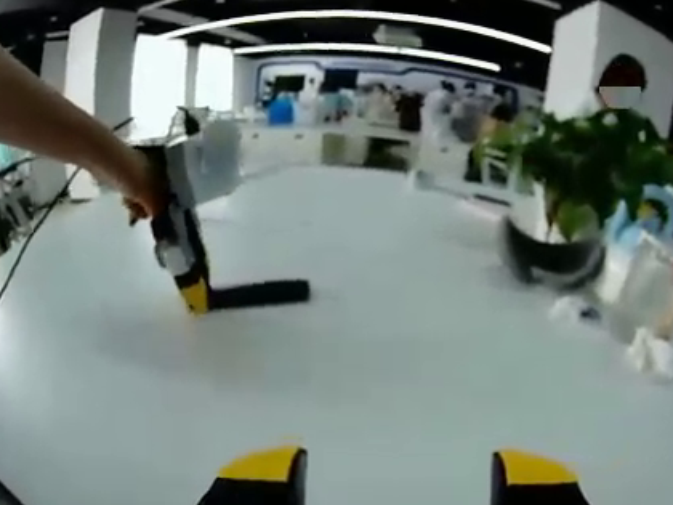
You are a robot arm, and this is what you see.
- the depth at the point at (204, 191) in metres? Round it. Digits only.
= 0.3
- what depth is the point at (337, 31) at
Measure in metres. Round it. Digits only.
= 5.2
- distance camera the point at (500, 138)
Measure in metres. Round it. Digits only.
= 0.6
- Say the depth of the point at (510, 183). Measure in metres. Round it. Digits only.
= 2.4
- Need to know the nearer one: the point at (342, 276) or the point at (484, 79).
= point at (342, 276)
